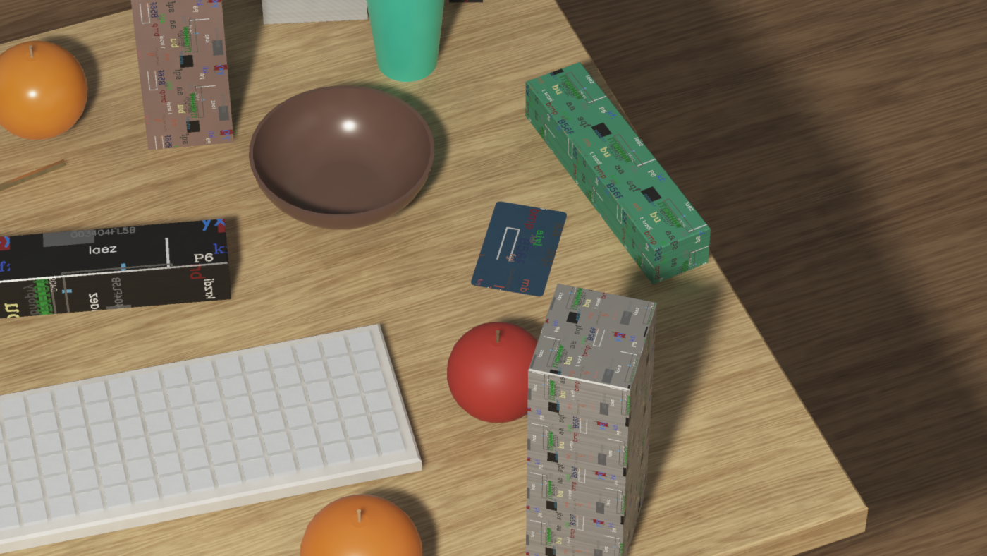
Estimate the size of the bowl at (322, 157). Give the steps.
Physical size ≈ 13.6 cm
Opposite edges: (249, 157), (433, 157)
Size in the image = 433 − 249 = 184 px
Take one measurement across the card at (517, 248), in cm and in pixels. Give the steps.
Physical size ≈ 5.3 cm
Opposite edges: (485, 238), (553, 259)
Size in the image = √((553 − 485)² + (259 − 238)²) = 71 px
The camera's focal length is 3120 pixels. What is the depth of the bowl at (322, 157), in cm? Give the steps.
Depth = focal length × physical size ÷ size in the image = 3120 × 13.6 ÷ 184 = 230.6 cm
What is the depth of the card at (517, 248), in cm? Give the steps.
Depth = focal length × physical size ÷ size in the image = 3120 × 5.3 ÷ 71 = 232.9 cm
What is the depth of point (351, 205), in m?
2.313
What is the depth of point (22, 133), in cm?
233.6
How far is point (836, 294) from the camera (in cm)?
315.6
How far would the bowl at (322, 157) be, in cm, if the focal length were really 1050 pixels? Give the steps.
Depth = focal length × physical size ÷ size in the image = 1050 × 13.6 ÷ 184 = 77.6 cm
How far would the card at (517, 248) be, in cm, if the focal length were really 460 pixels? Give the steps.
Depth = focal length × physical size ÷ size in the image = 460 × 5.3 ÷ 71 = 34.3 cm
